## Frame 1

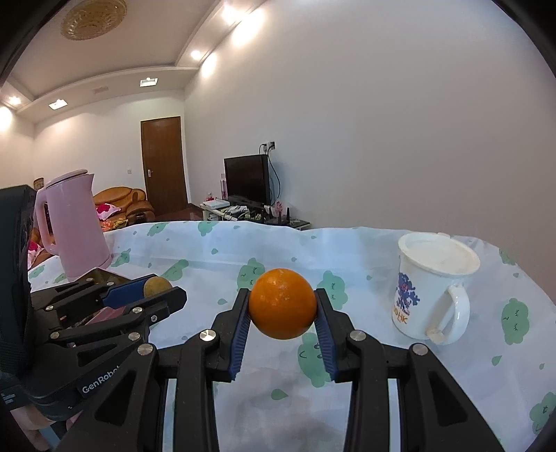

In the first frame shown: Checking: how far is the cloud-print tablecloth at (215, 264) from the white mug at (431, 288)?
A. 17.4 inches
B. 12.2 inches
B
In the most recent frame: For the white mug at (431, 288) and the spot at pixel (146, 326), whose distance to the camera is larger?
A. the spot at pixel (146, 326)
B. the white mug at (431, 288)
B
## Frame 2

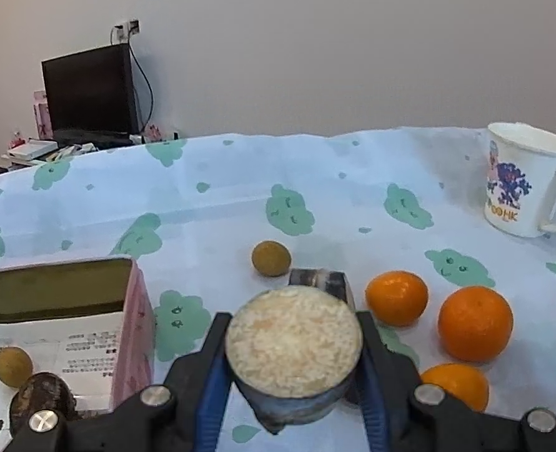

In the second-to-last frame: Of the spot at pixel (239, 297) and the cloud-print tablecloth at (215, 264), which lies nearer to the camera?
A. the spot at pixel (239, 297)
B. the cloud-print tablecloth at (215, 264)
A
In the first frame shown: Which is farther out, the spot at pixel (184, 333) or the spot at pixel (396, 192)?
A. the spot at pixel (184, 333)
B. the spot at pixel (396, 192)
B
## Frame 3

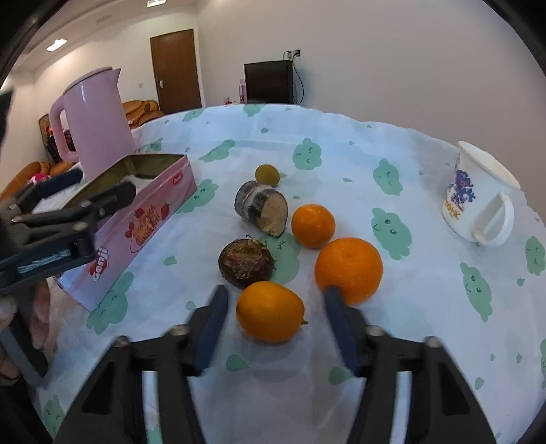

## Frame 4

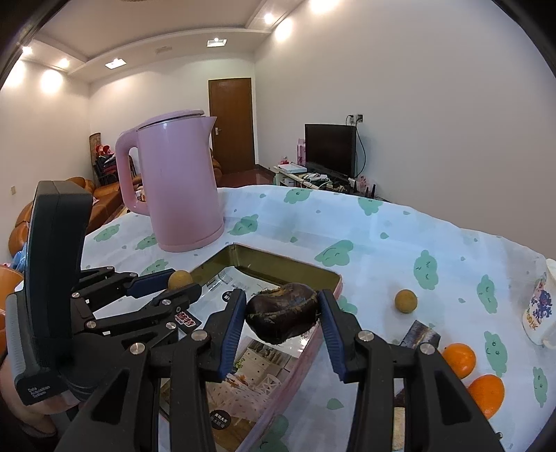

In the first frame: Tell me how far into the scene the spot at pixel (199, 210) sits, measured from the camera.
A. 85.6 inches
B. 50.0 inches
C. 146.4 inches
C
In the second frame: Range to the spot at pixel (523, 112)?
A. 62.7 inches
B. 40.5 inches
B
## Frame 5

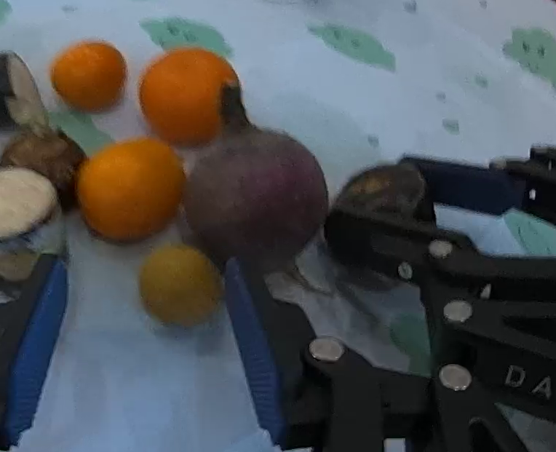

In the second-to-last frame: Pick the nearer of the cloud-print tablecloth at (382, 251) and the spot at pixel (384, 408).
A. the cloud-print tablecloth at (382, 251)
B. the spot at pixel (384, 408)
B
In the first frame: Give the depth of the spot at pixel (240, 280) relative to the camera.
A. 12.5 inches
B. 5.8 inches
A
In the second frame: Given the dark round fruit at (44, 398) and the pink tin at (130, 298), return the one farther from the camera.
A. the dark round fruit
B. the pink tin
B
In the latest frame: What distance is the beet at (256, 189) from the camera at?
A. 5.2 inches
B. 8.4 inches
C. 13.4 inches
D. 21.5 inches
A
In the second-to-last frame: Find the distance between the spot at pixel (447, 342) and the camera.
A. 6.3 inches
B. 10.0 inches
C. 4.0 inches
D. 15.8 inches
A
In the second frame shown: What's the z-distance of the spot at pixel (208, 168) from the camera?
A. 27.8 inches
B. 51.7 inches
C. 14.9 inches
C
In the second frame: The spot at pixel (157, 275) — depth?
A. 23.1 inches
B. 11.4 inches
B
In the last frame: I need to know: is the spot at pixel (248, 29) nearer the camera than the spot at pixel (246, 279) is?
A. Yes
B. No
B
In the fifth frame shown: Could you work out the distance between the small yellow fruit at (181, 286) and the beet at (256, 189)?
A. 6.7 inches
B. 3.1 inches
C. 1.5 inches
C
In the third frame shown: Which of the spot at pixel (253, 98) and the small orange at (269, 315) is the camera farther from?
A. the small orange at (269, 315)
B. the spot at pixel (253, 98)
B
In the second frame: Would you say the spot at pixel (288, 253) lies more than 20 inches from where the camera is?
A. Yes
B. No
B
